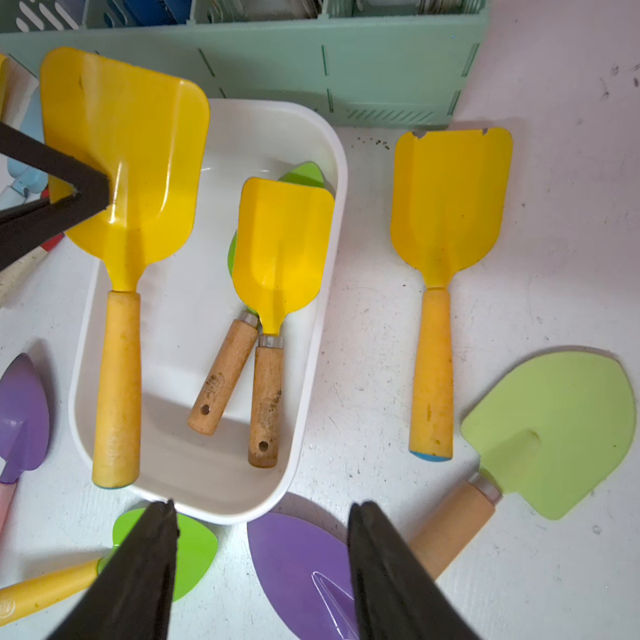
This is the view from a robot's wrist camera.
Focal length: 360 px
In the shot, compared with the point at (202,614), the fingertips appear higher.
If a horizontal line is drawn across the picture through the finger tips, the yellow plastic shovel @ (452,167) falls above it.
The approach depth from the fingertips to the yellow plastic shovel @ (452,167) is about 20.5 cm.
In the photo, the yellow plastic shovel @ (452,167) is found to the right of the gripper.
